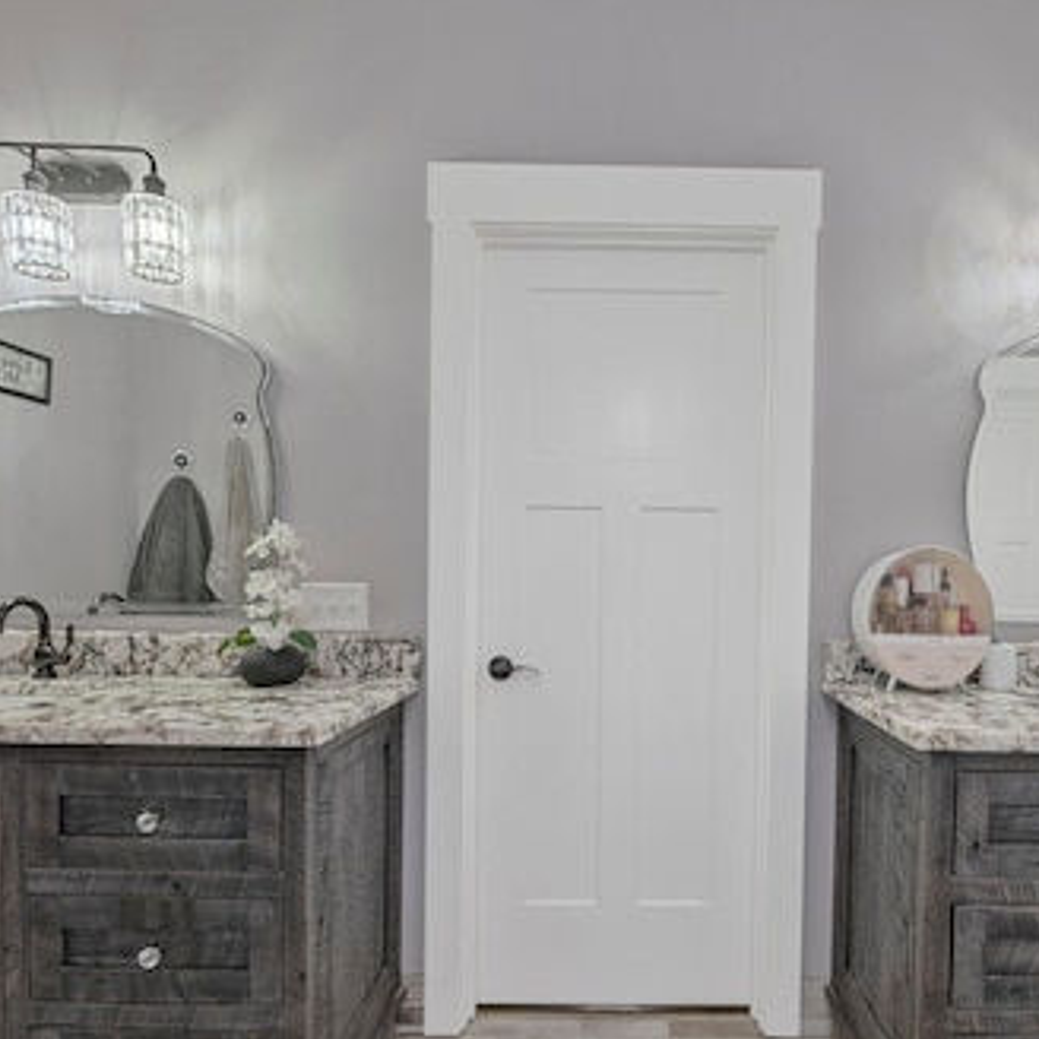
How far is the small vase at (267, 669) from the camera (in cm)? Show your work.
Opposite edges: (236, 666), (307, 667)
Real size ≈ 17.1 cm
Apparent size = √((307 - 236)² + (667 - 666)²) = 71 px
Focal length ≈ 960 px
Distance from the camera = focal length · real size / apparent size = 960 · 17.1 / 71 = 231.2 cm
